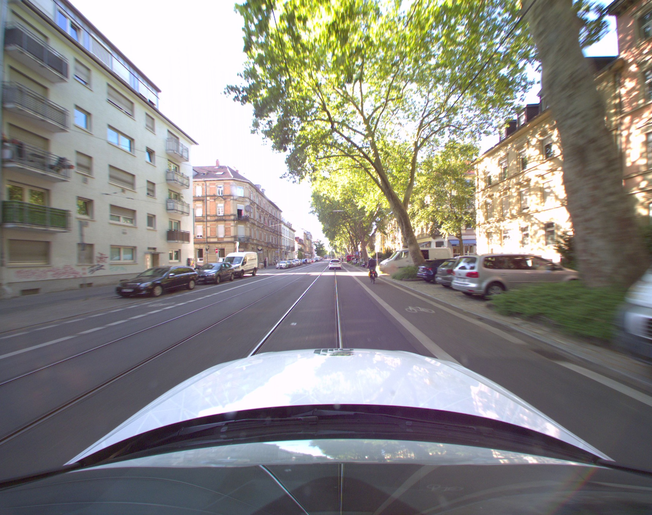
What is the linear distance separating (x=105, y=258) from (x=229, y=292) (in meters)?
10.5

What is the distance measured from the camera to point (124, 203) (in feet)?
57.8

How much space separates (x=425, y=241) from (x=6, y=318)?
1850 inches

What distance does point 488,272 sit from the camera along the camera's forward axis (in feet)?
27.4

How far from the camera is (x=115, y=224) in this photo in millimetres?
16885

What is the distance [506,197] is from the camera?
79.0ft

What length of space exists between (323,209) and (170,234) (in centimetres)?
2957

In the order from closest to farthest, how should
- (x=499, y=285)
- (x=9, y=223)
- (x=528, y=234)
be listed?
(x=499, y=285) < (x=9, y=223) < (x=528, y=234)

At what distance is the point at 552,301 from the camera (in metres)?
5.42

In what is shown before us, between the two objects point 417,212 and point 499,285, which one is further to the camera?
point 417,212

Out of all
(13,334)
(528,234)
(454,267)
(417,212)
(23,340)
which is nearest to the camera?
(23,340)

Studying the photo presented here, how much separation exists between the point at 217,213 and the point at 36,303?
33.3m

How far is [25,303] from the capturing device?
32.7 ft

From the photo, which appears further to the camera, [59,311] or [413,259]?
[413,259]

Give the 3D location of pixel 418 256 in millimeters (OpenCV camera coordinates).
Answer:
(6263, 53, 17304)

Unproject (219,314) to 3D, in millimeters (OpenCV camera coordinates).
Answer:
(-3177, 1663, 6964)

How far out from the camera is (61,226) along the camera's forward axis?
42.1ft

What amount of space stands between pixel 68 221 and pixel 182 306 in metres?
10.5

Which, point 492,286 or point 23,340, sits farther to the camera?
point 492,286

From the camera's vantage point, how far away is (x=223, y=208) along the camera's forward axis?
40907 mm

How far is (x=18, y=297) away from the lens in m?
11.6

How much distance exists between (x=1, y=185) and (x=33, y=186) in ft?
4.82

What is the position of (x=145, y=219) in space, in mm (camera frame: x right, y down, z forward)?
(-14856, -2863, 19600)
